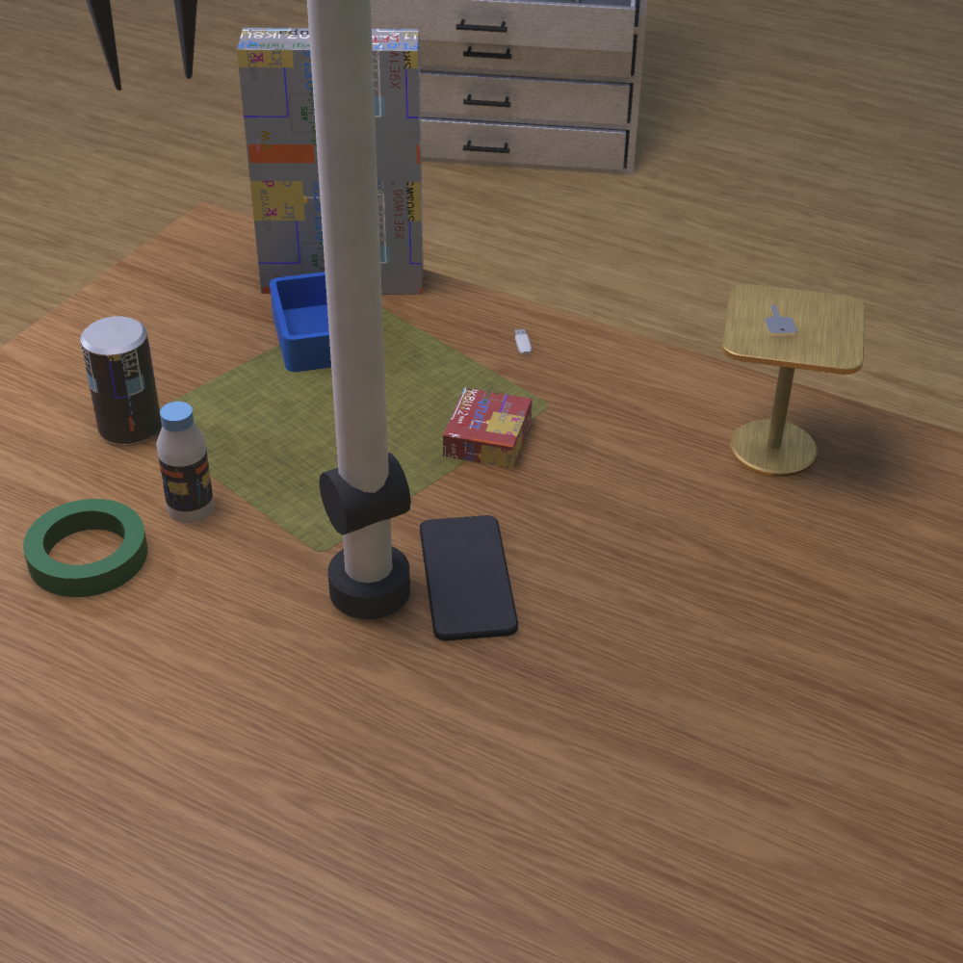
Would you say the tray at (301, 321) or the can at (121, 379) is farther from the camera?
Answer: tray
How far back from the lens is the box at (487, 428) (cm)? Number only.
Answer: 155
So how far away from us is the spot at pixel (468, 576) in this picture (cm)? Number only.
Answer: 141
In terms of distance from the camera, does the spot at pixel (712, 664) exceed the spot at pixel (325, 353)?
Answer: No
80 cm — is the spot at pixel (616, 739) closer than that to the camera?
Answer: No
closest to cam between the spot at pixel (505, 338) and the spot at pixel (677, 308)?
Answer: spot at pixel (505, 338)
